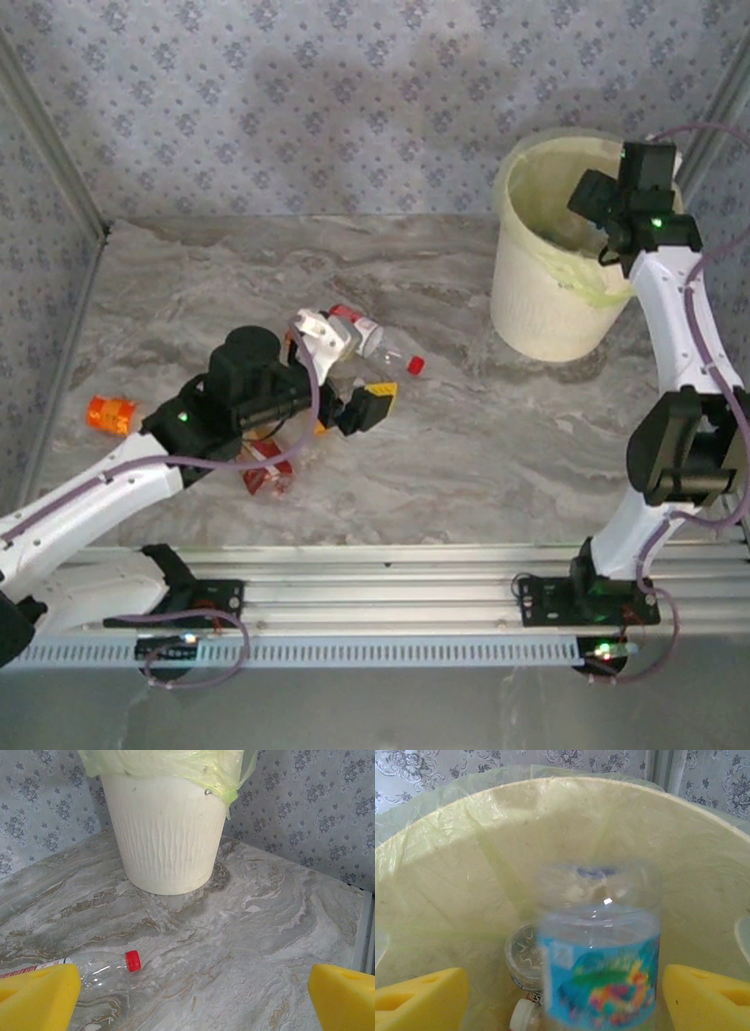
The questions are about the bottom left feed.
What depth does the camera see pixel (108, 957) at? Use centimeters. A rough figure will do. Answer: ~40 cm
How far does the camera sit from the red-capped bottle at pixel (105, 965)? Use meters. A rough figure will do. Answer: ~0.38 m
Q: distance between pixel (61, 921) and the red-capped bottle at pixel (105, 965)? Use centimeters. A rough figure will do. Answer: ~14 cm
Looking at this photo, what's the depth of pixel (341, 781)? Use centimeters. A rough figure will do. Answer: ~54 cm
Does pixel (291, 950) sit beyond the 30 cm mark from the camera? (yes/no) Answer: yes
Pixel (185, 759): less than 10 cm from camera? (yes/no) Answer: no
